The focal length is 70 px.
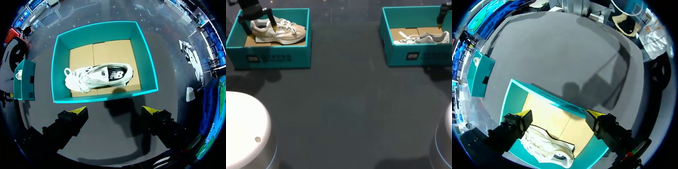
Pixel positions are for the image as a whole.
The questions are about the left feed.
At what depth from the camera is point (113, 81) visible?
0.25m

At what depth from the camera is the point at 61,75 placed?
0.882 feet

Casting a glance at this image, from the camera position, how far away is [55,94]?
0.694ft

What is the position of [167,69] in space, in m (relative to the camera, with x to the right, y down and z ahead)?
(0.330, -0.072, 0.376)

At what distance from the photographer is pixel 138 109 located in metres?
0.34

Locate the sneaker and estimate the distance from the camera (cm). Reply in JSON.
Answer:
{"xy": [98, 75], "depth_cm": 25.1}

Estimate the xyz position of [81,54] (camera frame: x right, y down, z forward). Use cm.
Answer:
(-17.5, -14.3, 35.5)

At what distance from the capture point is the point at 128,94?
210 mm

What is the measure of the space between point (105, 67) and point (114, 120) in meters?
0.25

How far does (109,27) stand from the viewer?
0.27m

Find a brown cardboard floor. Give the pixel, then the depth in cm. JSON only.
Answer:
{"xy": [109, 52], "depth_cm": 36.4}

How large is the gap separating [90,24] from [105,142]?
58.5 centimetres

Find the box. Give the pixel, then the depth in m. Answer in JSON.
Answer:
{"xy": [56, 70], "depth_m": 0.235}

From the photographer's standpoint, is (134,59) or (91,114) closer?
(91,114)

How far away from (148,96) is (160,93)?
0.267ft

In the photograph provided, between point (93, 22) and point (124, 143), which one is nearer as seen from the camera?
point (124, 143)

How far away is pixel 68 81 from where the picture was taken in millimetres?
275

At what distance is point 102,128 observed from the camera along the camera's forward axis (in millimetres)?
321

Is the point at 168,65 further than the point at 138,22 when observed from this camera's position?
No

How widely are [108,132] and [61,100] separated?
275mm
